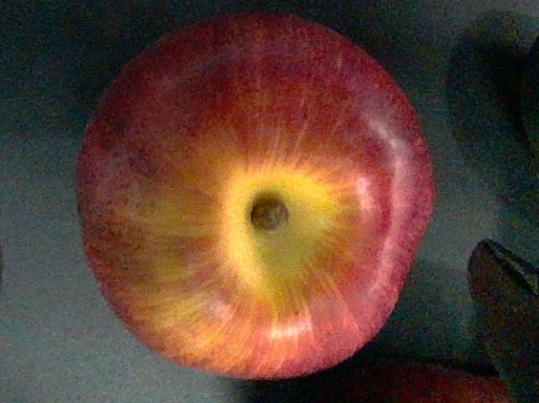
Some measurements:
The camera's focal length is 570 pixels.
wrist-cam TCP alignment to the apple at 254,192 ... 0.4 centimetres to the right; 1.0 centimetres up
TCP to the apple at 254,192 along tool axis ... 0.5 centimetres
